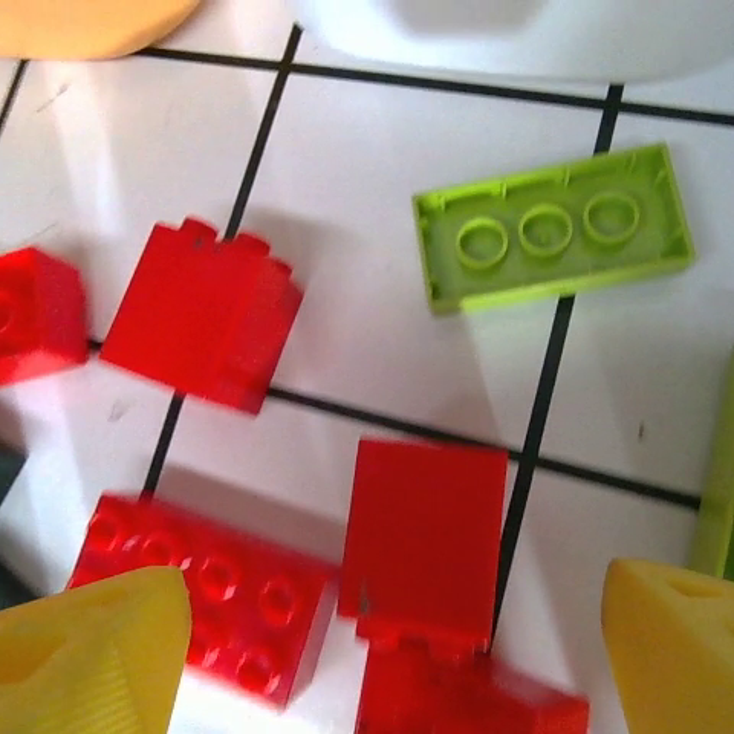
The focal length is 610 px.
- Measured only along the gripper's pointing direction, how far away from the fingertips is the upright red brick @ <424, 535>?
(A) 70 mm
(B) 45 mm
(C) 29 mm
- C
